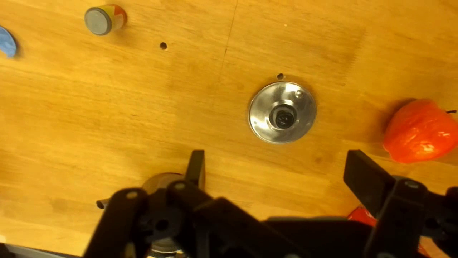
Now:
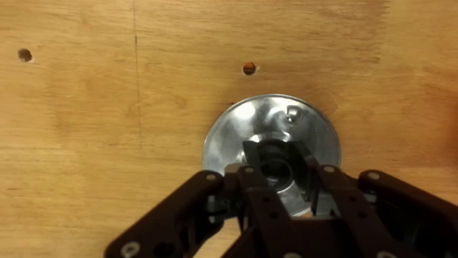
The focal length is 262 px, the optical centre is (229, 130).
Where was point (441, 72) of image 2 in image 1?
[371, 96]
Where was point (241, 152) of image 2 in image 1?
[267, 118]
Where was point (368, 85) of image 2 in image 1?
[336, 96]
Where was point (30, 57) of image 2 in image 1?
[165, 47]
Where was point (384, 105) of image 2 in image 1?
[341, 107]
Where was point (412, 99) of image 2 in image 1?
[355, 107]
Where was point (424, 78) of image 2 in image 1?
[363, 98]
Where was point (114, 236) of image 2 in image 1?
[185, 150]
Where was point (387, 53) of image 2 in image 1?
[349, 82]
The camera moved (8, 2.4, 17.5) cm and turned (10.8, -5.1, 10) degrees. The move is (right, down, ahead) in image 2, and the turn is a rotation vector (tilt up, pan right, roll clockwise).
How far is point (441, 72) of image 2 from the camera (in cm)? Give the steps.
Match in image 1: (371, 96)
Lens distortion: small
Corrected for the turn = (371, 96) rotated by (-10.8, 5.1, -10) degrees = (396, 118)
Disparity in y = 118 - 72 = 46 px
Pixels from centre = 118 - 130 = -12 px
Depth = (focal length * move down - pixels from centre * move ahead) / disparity = (262 * 2.4 - (-12) * 17.5) / 46 = (628.8 - (-210)) / 46 = 838.8 / 46 = 18.2 cm
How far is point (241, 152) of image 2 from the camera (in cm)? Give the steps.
Match in image 1: (267, 118)
Lens distortion: small
Corrected for the turn = (267, 118) rotated by (-10.8, 5.1, -10) degrees = (293, 159)
Disparity in x = 293 - 241 = 52 px
Pixels from centre = 293 - 229 = 64 px
Depth = (focal length * move right - pixels from centre * move ahead) / disparity = (262 * 8 - 64 * 17.5) / 52 = (2096 - 1120) / 52 = 976 / 52 = 18.8 cm
